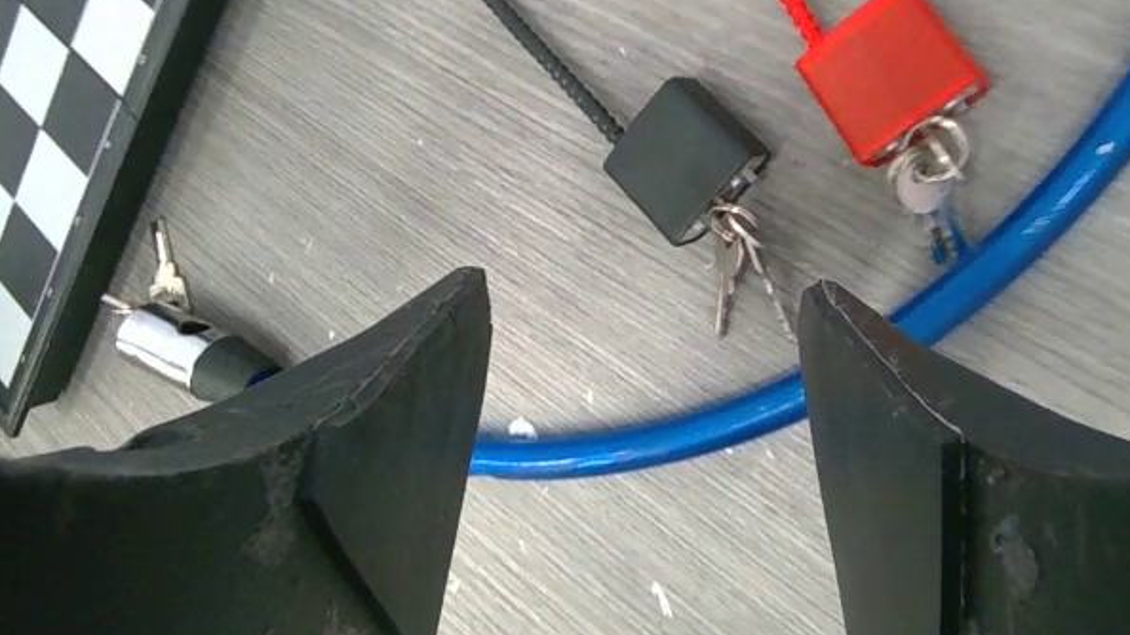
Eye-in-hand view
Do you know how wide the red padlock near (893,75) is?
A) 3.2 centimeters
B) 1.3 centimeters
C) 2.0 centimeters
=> A)
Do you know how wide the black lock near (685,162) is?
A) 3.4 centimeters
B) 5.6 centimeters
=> A)
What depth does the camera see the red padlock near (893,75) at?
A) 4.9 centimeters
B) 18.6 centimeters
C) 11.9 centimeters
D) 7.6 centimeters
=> B)
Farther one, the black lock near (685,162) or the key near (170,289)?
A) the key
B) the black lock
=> A)
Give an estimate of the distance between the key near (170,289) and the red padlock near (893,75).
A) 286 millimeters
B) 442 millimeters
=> A)
